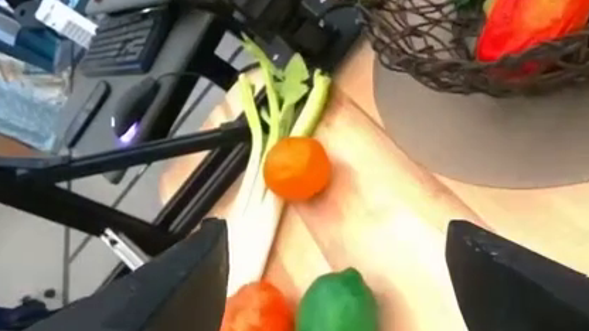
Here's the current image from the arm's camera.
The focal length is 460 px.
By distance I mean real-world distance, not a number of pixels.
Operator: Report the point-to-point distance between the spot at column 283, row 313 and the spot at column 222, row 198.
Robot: approx. 0.246 meters
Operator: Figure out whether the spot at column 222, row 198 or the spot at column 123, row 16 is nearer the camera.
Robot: the spot at column 222, row 198
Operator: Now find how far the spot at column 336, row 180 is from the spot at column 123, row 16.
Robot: approx. 0.797 meters
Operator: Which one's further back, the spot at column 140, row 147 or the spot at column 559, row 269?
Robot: the spot at column 140, row 147
